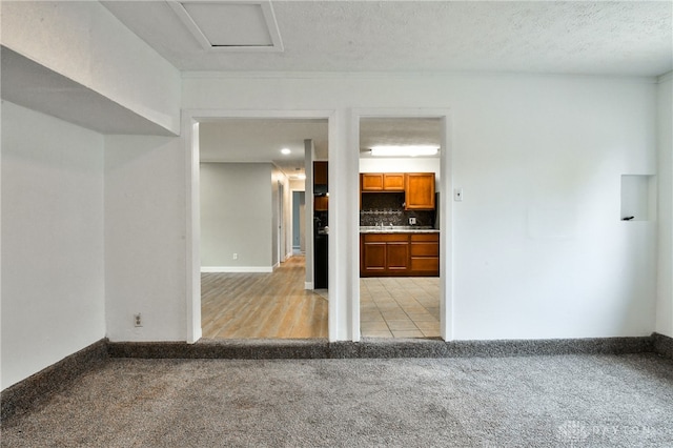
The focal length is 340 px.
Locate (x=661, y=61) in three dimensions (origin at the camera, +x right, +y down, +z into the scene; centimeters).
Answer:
(263, -131, 271)

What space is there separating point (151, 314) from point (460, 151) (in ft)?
10.2

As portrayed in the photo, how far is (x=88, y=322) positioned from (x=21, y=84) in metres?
1.87

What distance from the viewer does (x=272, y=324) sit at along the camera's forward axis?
142 inches

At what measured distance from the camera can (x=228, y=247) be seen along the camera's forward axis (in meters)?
7.47

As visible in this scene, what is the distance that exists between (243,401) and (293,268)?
576 centimetres

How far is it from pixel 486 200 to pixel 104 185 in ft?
11.1

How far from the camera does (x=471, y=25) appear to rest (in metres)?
2.23

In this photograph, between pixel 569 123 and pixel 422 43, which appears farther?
pixel 569 123

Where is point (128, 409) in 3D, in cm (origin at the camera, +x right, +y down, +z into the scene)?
(-133, 119, 215)

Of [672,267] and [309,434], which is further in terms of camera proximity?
[672,267]

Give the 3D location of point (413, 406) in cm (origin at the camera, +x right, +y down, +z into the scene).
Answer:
(50, 118, 218)

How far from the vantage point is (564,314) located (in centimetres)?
304

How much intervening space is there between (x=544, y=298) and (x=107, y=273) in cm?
390

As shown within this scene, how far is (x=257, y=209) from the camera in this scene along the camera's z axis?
746cm

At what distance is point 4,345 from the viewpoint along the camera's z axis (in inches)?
81.6

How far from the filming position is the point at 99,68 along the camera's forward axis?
6.59 ft

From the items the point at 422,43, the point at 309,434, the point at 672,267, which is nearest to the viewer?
the point at 309,434

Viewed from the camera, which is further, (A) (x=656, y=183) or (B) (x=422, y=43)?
(A) (x=656, y=183)

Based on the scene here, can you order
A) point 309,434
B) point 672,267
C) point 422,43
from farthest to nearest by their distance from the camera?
point 672,267 > point 422,43 > point 309,434

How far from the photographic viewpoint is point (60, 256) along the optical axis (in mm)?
2502

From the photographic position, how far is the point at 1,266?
6.80 ft

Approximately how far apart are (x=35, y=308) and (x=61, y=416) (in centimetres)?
74
